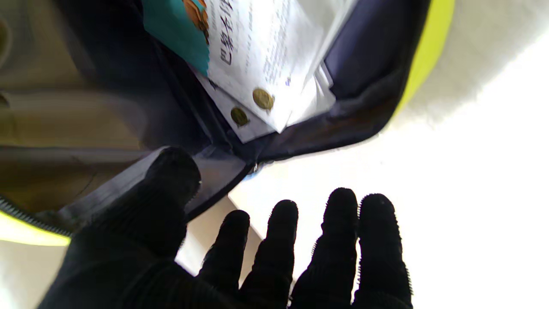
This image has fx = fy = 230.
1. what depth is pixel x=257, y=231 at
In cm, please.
53.2 cm.
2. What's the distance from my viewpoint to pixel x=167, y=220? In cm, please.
6.8 cm.
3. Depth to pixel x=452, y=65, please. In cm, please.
15.3 cm.
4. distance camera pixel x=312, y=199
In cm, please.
33.0 cm.
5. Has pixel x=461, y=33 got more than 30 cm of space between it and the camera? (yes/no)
No.
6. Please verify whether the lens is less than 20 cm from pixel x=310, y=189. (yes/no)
No.
